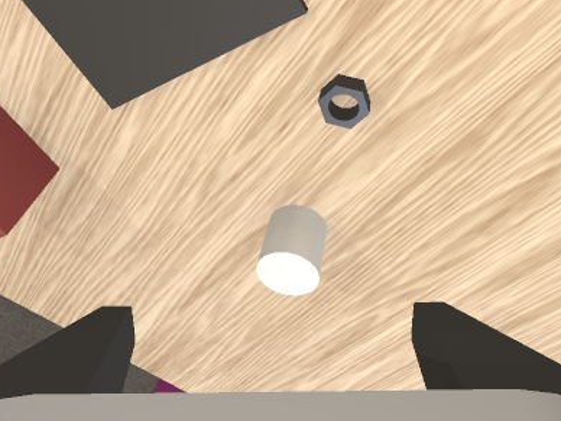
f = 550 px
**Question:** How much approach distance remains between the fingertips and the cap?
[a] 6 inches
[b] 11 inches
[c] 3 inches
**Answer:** c

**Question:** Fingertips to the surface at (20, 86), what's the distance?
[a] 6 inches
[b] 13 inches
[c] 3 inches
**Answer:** a

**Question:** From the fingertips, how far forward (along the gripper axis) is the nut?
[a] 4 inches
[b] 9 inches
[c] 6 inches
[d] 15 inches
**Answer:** a

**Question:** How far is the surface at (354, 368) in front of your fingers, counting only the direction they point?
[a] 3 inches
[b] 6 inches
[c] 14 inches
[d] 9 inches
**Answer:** b

